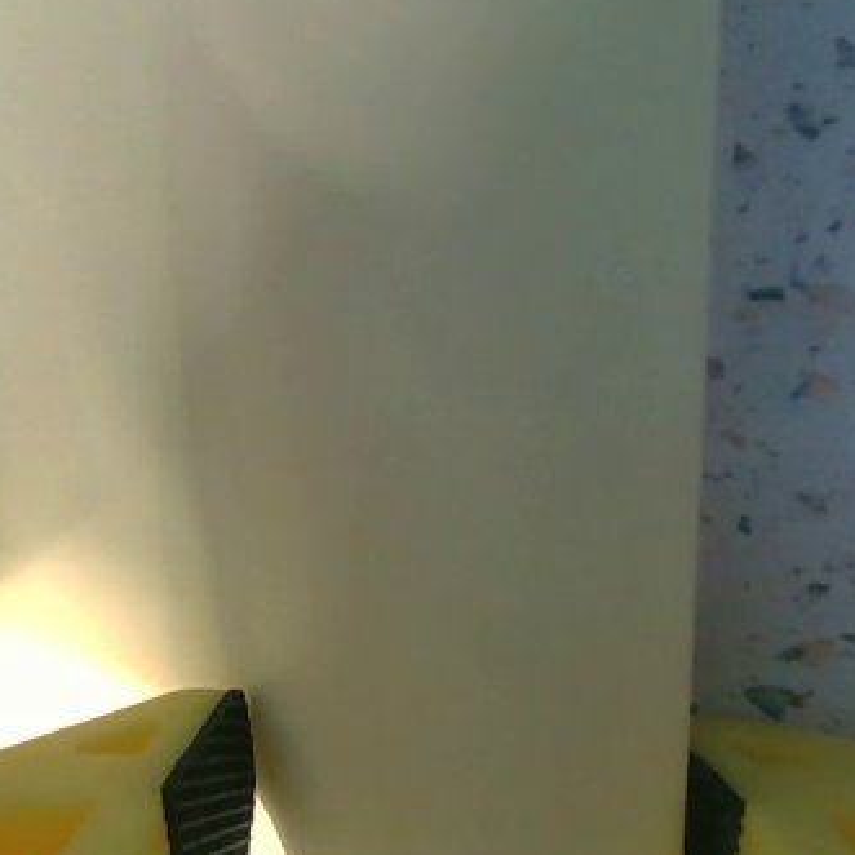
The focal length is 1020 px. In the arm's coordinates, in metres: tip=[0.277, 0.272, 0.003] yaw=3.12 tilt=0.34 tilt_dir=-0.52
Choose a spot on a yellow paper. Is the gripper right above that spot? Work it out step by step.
Yellow paper: at (257, 71)
Spot straight below the gripper: (450, 739)
Offset right in the picture ~ -0.014 m
Offset up in the picture ~ 0.059 m
Picture right, in the arm's axes = (cos(yaw), sin(yaw)) = (cos(3.12), sin(3.12)) = (-1.000, 0.022)
Picture up, in the arm's axes = (-sin(yaw), cos(yaw)) = (-0.022, -1.000)
Move = offset right * picture right + offset up * picture up = -0.014 * (-1.000, 0.022) + 0.059 * (-0.022, -1.000) = (0.013, -0.059) m
Target = tip + move = (0.277, 0.272) + (0.013, -0.059) = (0.290, 0.213) m
Length of the move = sqrt(0.013**2 + (-0.059)**2) = 0.060 m
Lined up (within 0.02 m)? 0.060 >= 0.02, so no
